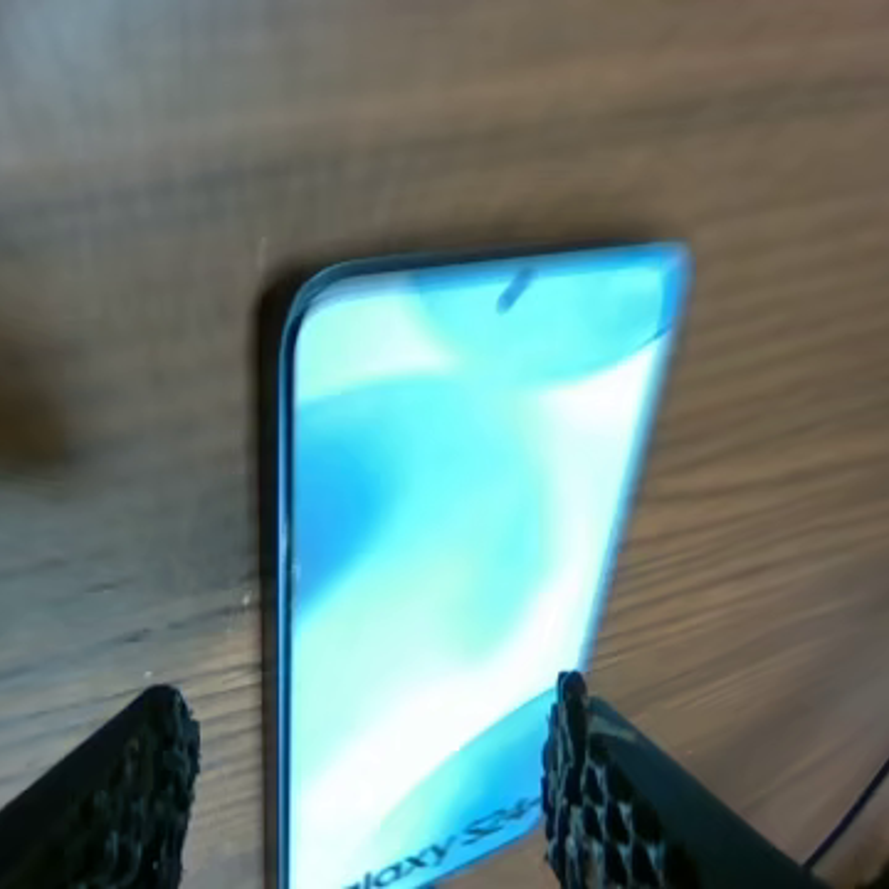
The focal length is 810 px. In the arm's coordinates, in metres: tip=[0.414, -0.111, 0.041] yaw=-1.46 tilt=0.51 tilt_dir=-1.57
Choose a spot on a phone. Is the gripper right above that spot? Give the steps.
Phone: at (470, 366)
Going straight down, the gripper lands at: (242, 537)
Error right in the image ~ 0.037 m
Error up in the image ~ 0.025 m
Image right, in the arm's axes = (cos(yaw), sin(yaw)) = (cos(-1.46), sin(-1.46)) = (0.111, -0.994)
Image up, in the arm's axes = (-sin(yaw), cos(yaw)) = (0.994, 0.111)
Move = error right * image right + error up * image up = 0.037 * (0.111, -0.994) + 0.025 * (0.994, 0.111) = (0.029, -0.034) m
New position = tip + move = (0.414, -0.111) + (0.029, -0.034) = (0.443, -0.145) m
Distance to move = sqrt(0.029**2 + (-0.034)**2) = 0.045 m
Lined up (within 0.02 m)? 0.045 >= 0.02, so no
